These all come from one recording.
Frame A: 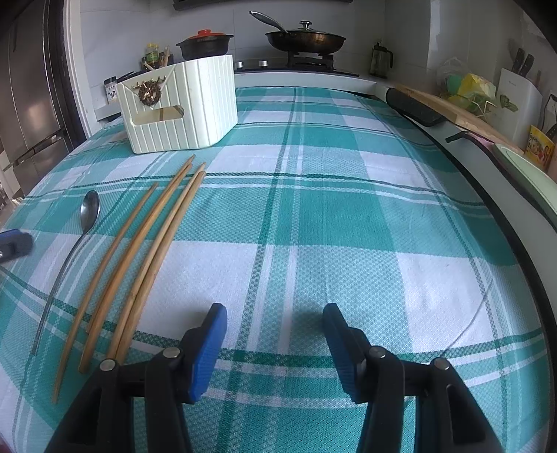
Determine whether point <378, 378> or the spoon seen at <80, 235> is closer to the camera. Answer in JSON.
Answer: {"result": "point <378, 378>"}
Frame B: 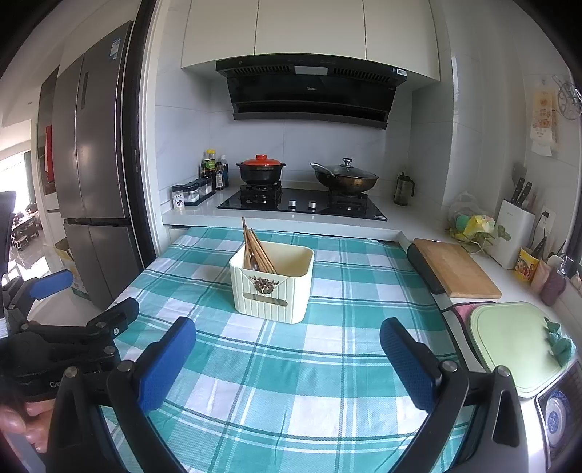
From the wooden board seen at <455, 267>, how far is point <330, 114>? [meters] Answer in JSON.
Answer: {"result_m": 0.985}
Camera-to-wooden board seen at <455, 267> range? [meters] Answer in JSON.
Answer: {"result_m": 0.526}
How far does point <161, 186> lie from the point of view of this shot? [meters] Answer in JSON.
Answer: {"result_m": 0.854}
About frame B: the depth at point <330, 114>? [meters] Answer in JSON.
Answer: {"result_m": 1.041}
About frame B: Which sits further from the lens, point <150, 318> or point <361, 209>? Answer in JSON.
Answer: {"result": "point <361, 209>"}
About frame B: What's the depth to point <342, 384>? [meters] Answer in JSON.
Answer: {"result_m": 0.333}
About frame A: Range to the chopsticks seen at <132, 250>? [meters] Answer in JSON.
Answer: {"result_m": 0.150}
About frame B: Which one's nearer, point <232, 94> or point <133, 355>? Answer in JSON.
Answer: {"result": "point <133, 355>"}
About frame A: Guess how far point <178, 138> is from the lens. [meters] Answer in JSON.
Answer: {"result_m": 0.276}
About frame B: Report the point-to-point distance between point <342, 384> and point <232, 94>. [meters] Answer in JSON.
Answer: {"result_m": 1.312}
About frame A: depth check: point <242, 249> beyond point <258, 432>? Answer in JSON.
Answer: {"result": true}
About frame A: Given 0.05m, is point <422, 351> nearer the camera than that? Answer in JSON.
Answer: {"result": false}
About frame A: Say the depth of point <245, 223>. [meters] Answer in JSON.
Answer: {"result_m": 0.175}
